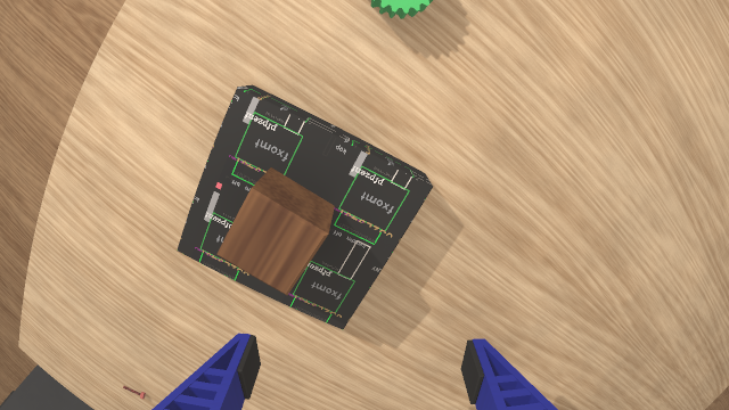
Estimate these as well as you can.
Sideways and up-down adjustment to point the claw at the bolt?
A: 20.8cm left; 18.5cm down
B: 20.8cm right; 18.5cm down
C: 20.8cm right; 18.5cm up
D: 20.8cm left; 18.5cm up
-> A
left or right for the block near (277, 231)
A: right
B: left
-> B
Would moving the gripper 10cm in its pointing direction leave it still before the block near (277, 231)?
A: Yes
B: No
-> B
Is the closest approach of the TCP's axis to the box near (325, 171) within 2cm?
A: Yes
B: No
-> B
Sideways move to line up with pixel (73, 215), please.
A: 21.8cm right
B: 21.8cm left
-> B
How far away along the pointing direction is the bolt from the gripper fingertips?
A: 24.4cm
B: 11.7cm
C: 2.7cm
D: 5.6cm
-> B
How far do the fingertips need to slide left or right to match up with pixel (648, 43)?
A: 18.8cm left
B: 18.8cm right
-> B
